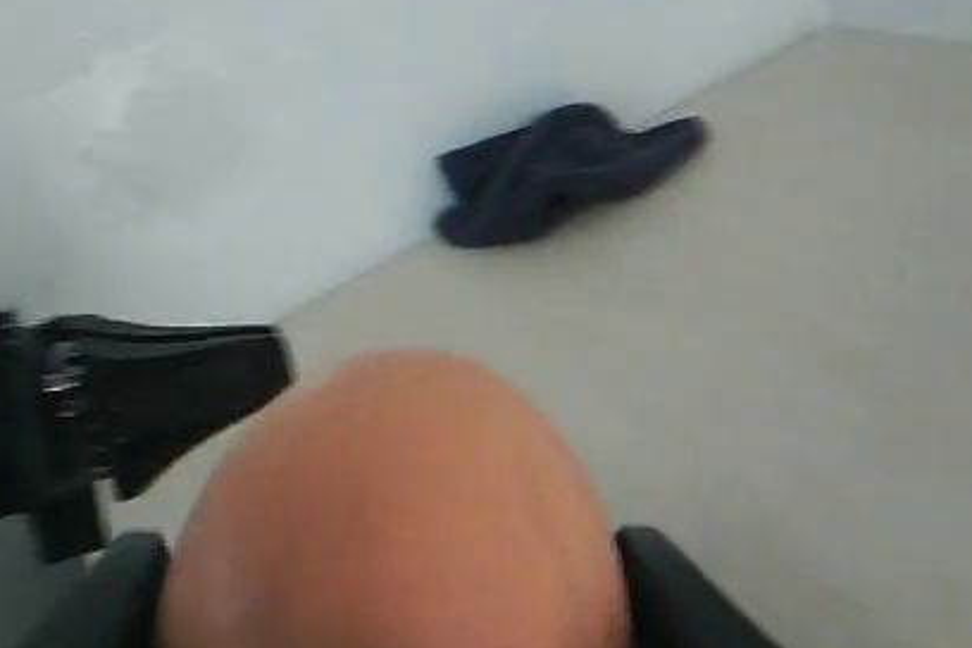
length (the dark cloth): 0.211 m
